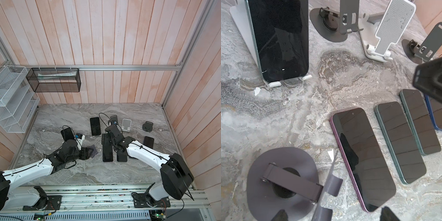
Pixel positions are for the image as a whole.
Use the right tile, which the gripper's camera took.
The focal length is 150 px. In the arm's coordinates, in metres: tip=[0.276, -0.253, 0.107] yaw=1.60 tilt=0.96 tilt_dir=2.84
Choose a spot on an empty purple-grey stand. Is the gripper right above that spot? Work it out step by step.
Empty purple-grey stand: at (262, 178)
Going straight down, the gripper lands at: (299, 211)
Error right in the image ≈ -0.045 m
Error up in the image ≈ 0.030 m
Image right, in the arm's axes = (cos(yaw), sin(yaw)) = (cos(1.60), sin(1.60)) = (-0.029, 1.000)
Image up, in the arm's axes = (-sin(yaw), cos(yaw)) = (-1.000, -0.029)
Move = error right × image right + error up × image up = -0.045 × (-0.029, 1.000) + 0.030 × (-1.000, -0.029) = (-0.029, -0.046) m
New position = tip + move = (0.276, -0.253) + (-0.029, -0.046) = (0.247, -0.299) m
Distance to move = √((-0.029)² + (-0.046)²) = 0.054 m
Lined up (within 0.02 m)? 0.054 ≥ 0.02, so no
